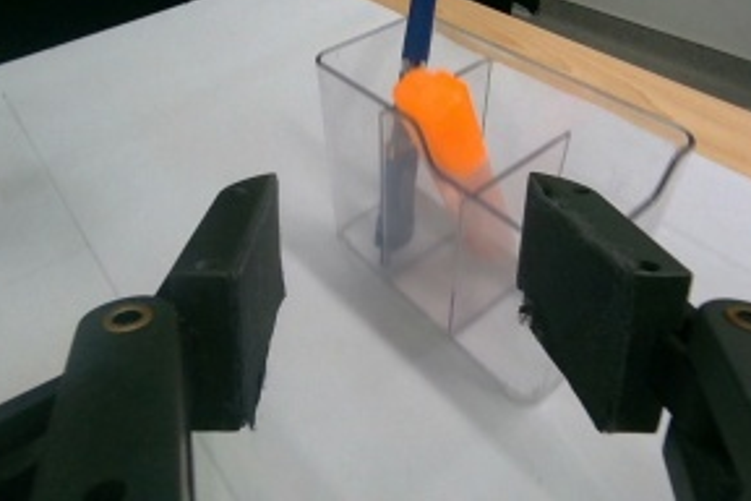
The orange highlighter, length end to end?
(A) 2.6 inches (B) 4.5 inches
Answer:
A
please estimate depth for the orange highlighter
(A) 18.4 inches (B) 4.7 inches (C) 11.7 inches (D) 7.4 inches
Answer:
D
